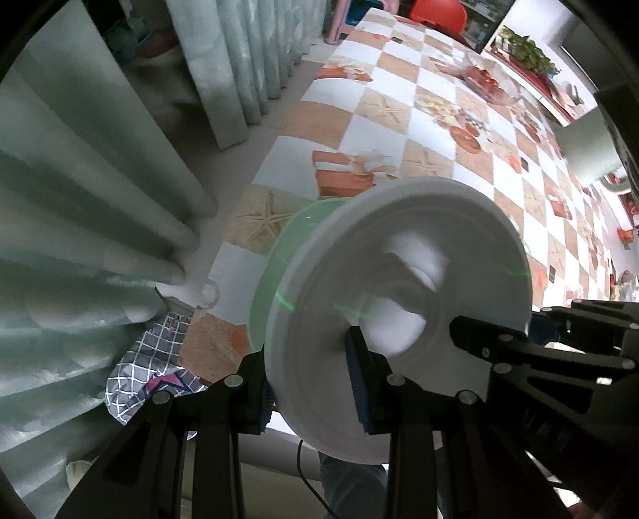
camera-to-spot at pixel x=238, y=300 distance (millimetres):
198
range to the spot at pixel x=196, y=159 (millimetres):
830
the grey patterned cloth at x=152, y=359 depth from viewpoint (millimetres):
488
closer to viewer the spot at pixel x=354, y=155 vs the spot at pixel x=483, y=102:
spot at pixel x=354, y=155
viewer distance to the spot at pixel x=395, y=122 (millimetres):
239
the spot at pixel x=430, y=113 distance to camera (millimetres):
247
